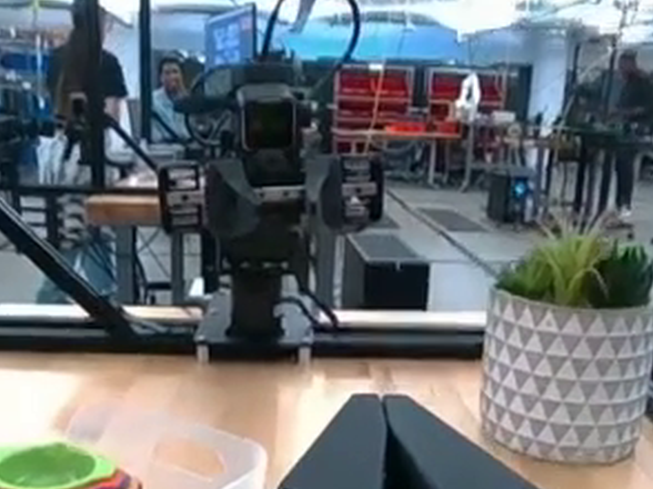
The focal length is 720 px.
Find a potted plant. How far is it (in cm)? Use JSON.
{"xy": [569, 341], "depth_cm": 53.1}
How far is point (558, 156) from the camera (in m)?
5.128
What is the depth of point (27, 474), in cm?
38.2
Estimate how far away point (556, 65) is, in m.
4.945
